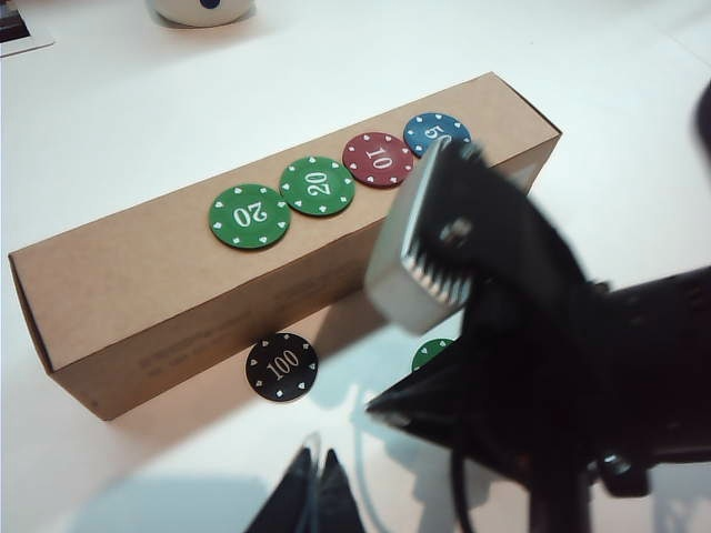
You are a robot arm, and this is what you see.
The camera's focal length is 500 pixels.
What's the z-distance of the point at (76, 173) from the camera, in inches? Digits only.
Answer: 12.7
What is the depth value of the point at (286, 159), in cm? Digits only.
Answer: 26.5
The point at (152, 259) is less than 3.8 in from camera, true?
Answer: no
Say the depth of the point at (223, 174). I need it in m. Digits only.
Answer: 0.255
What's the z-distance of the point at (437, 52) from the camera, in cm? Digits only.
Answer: 43.2
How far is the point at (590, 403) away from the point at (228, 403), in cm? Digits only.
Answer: 17.8
